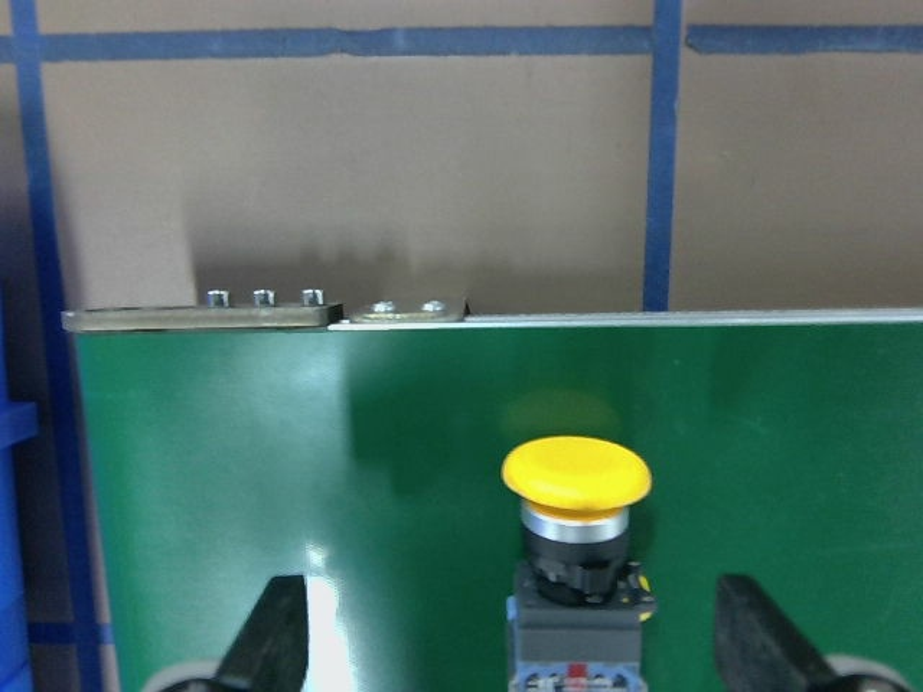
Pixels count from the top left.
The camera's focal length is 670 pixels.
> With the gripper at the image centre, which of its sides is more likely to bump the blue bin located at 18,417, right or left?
left
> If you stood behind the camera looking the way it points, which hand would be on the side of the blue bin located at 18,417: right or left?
left
